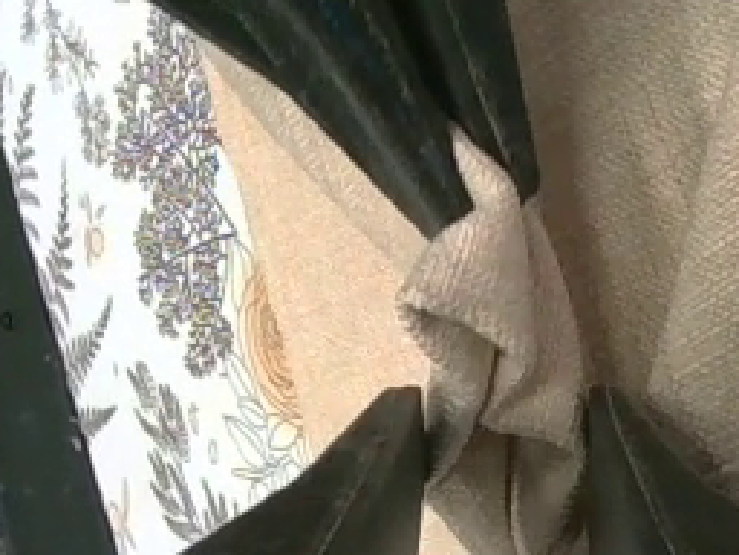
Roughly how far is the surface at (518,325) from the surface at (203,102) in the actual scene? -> 0.146 metres
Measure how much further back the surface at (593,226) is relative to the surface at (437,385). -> 0.022 metres
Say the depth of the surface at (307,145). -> 0.150 metres
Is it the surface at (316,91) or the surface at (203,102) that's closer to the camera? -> the surface at (316,91)
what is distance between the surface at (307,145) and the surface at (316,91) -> 0.023 metres
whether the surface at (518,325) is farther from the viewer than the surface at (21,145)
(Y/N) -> N
